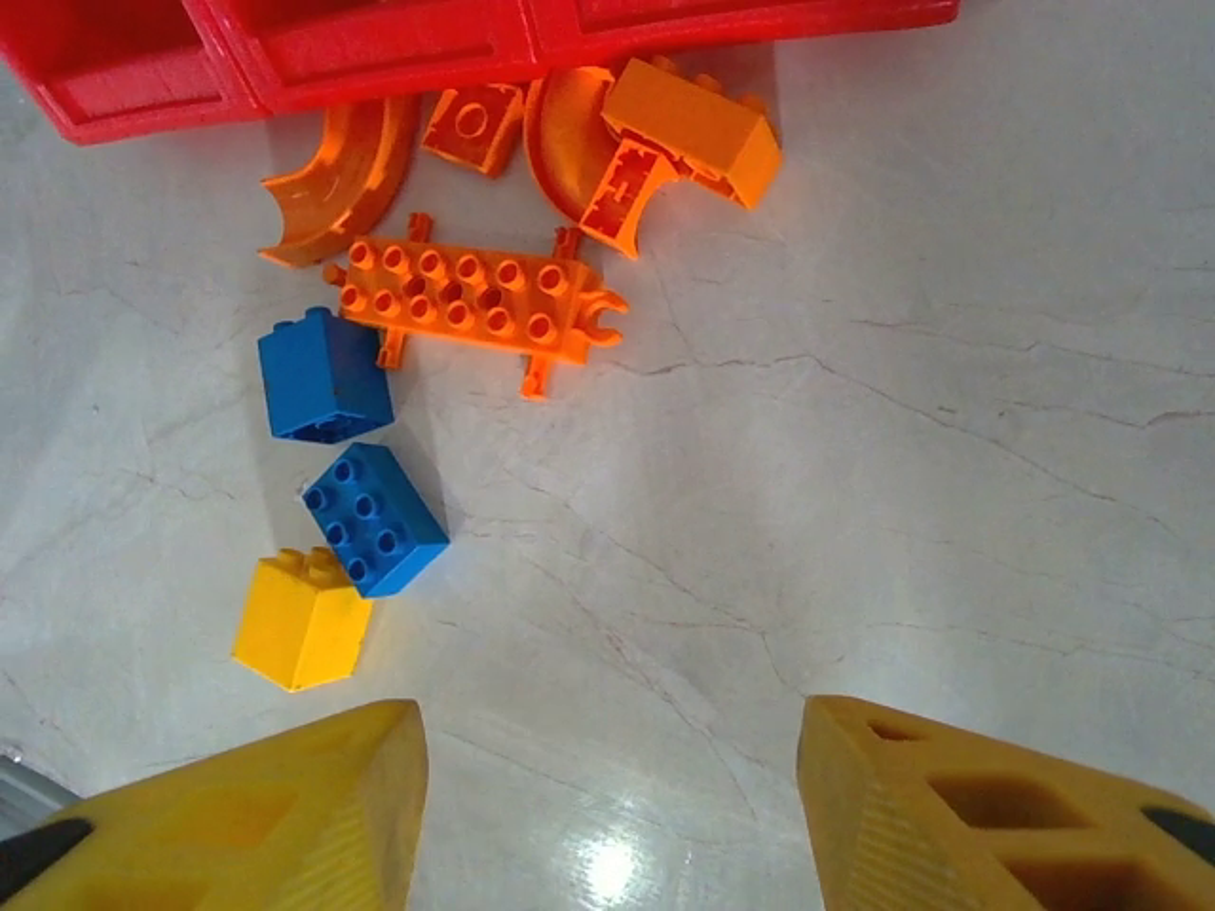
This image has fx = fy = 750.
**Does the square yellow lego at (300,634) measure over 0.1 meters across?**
No.

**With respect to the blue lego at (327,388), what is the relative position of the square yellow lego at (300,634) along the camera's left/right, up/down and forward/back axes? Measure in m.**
0.008 meters to the left, then 0.086 meters down, then 0.003 meters back.

